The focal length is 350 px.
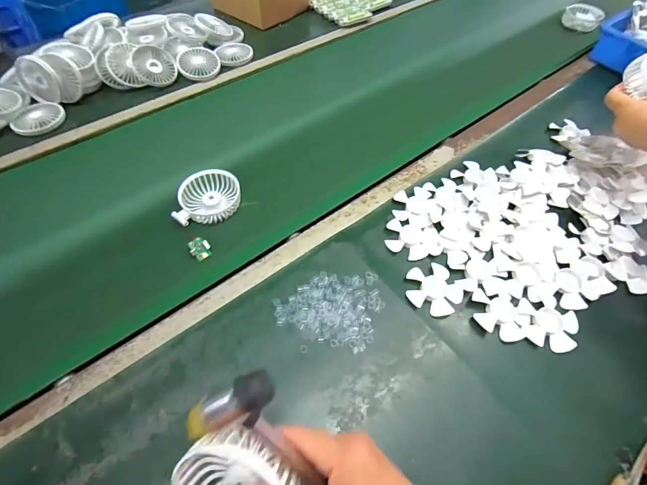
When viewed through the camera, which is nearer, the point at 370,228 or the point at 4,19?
the point at 370,228

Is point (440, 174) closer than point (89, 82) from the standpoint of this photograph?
Yes

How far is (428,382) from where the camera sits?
41.1 centimetres

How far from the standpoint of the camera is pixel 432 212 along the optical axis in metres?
0.523

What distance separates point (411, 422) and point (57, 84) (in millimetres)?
787

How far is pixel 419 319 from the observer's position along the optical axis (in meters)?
0.444

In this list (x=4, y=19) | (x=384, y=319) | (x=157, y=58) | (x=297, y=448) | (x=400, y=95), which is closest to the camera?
(x=297, y=448)

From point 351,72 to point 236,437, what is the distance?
750 mm

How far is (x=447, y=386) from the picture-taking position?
411 mm

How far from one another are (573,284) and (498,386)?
6.99 inches

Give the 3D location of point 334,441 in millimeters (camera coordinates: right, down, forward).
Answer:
(7, 128, 231)

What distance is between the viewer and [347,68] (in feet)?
2.518

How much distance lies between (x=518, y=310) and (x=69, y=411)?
52.8 centimetres

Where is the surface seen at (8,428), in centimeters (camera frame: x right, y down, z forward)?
(-32.6, 19.2, 35.8)

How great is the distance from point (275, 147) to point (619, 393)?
65.3cm

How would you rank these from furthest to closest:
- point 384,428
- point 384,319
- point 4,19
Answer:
1. point 4,19
2. point 384,319
3. point 384,428

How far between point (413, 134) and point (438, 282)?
1.482 ft

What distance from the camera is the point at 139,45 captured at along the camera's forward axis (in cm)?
68.3

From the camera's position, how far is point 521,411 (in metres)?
0.399

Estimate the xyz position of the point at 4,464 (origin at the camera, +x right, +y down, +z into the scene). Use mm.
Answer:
(-310, 215, 337)

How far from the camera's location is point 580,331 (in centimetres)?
44.5

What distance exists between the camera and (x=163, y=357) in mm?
399

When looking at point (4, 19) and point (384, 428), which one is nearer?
point (384, 428)
